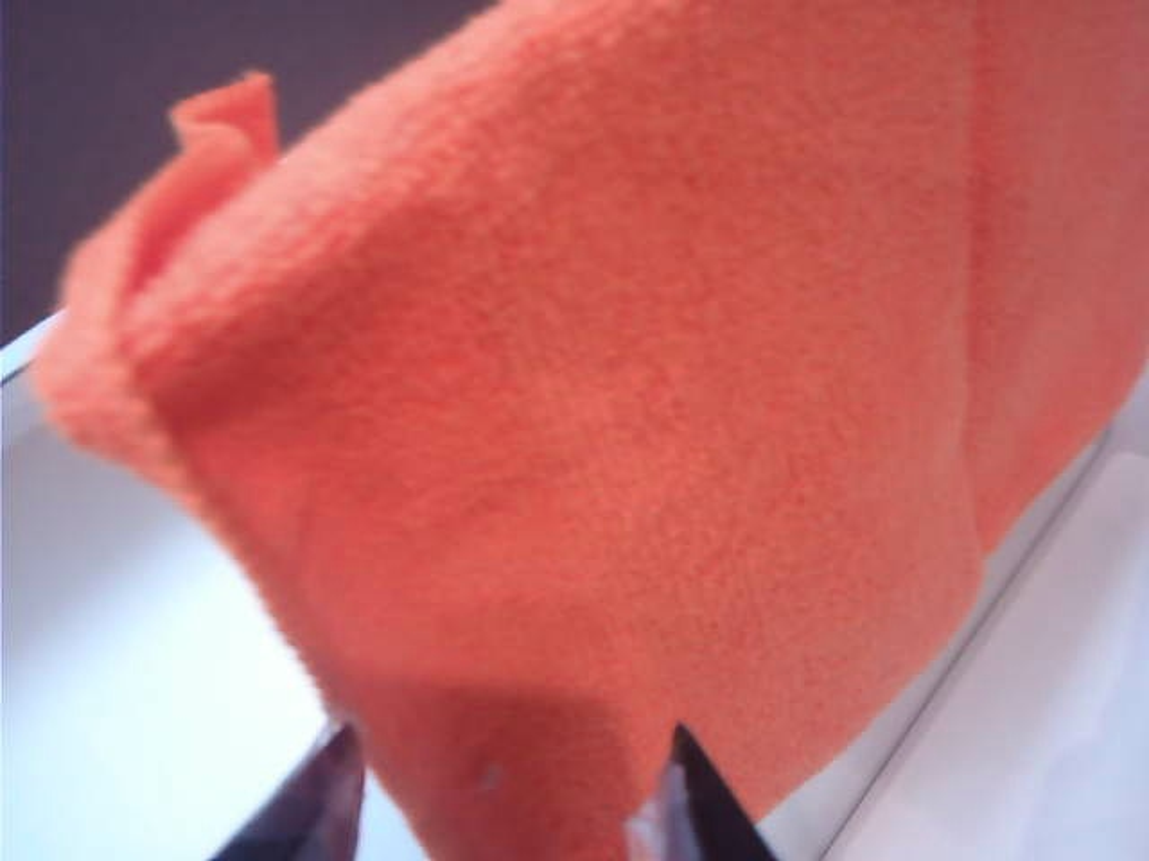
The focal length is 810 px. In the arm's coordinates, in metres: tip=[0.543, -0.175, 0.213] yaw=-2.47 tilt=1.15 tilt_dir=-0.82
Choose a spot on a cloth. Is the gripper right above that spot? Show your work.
Cloth: at (593, 393)
Spot straight below the gripper: (556, 816)
Gap right in the picture ≈ 0.013 m
Gap up in the picture ≈ 0.038 m
Picture right, in the arm's axes = (cos(yaw), sin(yaw)) = (cos(-2.47), sin(-2.47)) = (-0.783, -0.622)
Picture up, in the arm's axes = (-sin(yaw), cos(yaw)) = (0.622, -0.783)
Move = gap right × picture right + gap up × picture up = 0.013 × (-0.783, -0.622) + 0.038 × (0.622, -0.783) = (0.013, -0.038) m
Goal = tip + move = (0.543, -0.175) + (0.013, -0.038) = (0.556, -0.213) m
Length of the move = √(0.013² + (-0.038)²) = 0.040 m
Lined up (within 0.02 m)? 0.040 ≥ 0.02, so no
